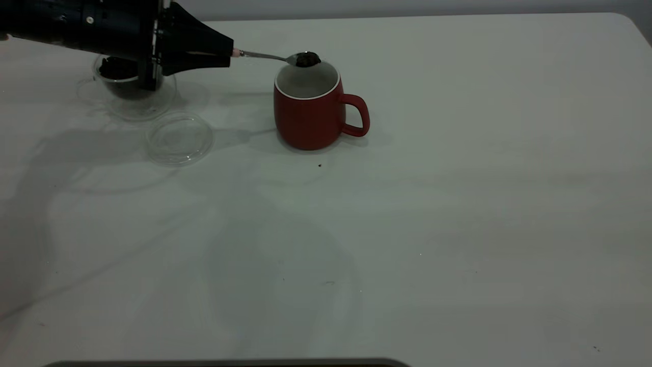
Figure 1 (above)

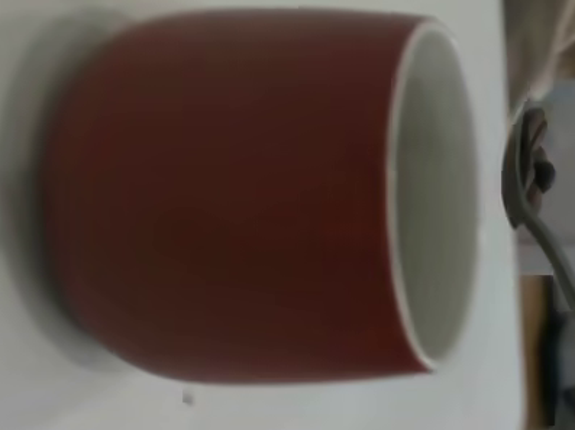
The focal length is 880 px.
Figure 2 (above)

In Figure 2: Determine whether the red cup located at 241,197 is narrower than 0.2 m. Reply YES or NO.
YES.
